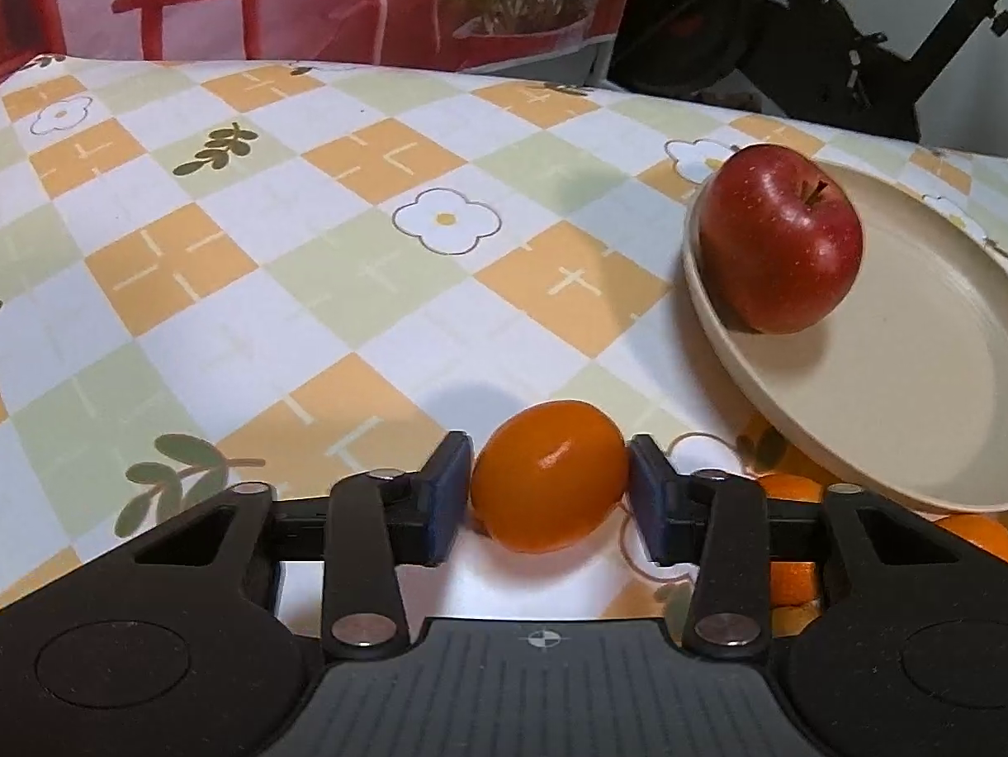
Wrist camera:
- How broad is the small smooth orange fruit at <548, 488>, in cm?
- 4.0 cm
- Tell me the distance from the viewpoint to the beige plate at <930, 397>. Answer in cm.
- 21.9 cm
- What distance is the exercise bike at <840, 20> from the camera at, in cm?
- 89.4 cm
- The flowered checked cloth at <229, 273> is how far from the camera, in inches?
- 8.1 in
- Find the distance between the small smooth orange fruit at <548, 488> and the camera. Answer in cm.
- 13.3 cm
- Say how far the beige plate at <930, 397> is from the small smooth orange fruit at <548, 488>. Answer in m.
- 0.181 m
